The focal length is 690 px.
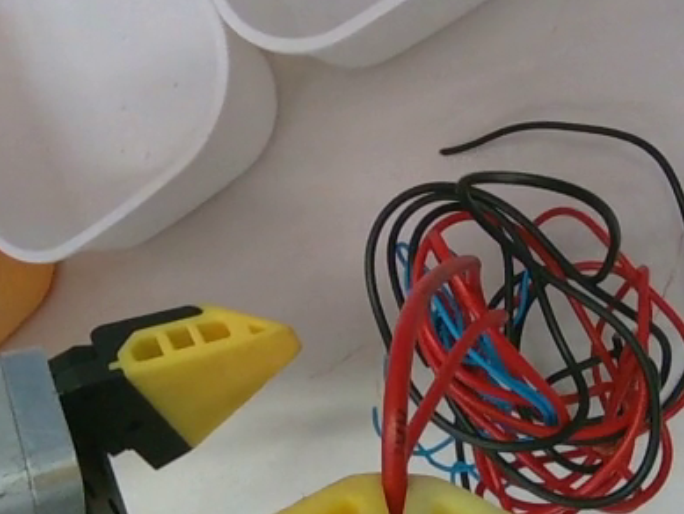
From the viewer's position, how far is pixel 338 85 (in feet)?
1.123

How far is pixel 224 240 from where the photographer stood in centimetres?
36.7

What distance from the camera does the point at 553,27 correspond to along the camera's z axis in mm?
299

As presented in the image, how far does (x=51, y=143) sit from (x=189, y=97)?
0.310 ft

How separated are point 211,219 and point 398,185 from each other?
106 mm

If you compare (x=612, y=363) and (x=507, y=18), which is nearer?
(x=612, y=363)

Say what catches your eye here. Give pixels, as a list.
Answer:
- cables [533, 356]

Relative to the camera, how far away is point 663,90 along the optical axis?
0.278 meters

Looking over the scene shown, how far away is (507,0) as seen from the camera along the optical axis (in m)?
0.308

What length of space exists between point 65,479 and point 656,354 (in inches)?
8.80

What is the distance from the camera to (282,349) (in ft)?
0.852

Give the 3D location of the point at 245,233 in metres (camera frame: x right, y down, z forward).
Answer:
(-0.049, -0.012, 0.361)

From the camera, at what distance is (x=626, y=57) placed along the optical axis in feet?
0.934

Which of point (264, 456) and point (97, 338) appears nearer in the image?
point (97, 338)

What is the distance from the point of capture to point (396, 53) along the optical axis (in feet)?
1.060

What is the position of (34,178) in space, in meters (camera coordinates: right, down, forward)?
(-0.168, -0.043, 0.391)

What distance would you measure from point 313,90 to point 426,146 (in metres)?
0.067

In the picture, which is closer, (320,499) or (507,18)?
(320,499)
